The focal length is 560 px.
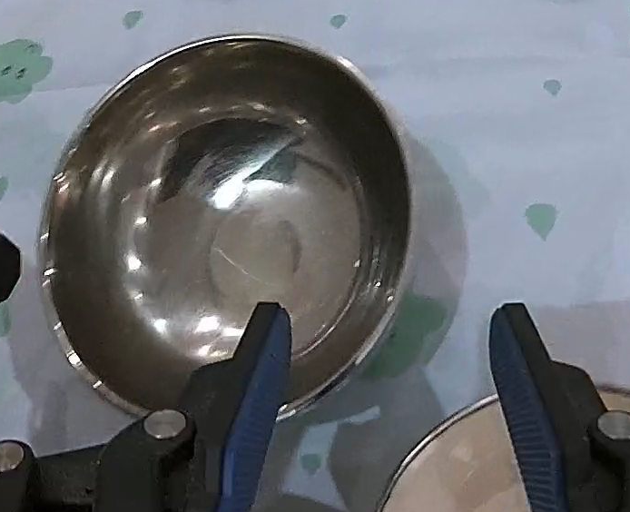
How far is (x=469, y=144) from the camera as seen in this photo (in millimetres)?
212

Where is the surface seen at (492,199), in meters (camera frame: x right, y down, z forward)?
(0.068, -0.021, 0.205)

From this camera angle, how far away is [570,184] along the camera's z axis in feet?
0.652

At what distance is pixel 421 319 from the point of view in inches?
7.97

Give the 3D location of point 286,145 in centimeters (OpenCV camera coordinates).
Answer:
(-0.9, -3.4, 17.2)

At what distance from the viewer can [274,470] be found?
0.664 ft

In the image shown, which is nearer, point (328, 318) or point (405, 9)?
point (328, 318)

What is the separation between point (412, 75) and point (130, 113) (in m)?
0.118

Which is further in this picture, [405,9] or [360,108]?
[405,9]

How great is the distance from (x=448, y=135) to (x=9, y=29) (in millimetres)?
276

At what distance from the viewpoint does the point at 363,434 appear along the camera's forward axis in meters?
0.198

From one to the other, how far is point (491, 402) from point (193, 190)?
114mm

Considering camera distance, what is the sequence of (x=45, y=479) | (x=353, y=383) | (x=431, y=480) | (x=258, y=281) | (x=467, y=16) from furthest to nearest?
1. (x=467, y=16)
2. (x=353, y=383)
3. (x=258, y=281)
4. (x=431, y=480)
5. (x=45, y=479)

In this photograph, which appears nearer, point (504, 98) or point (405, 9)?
point (504, 98)

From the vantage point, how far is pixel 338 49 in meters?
0.236

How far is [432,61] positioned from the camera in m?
0.224

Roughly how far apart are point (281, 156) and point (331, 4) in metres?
0.111

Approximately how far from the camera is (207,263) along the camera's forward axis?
0.181 m

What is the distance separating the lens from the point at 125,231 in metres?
0.181

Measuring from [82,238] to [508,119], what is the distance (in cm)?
16.7

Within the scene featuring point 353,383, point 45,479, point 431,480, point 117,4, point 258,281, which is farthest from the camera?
point 117,4

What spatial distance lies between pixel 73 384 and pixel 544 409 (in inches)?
8.22

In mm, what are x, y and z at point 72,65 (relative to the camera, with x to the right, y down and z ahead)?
(-134, -97, 270)
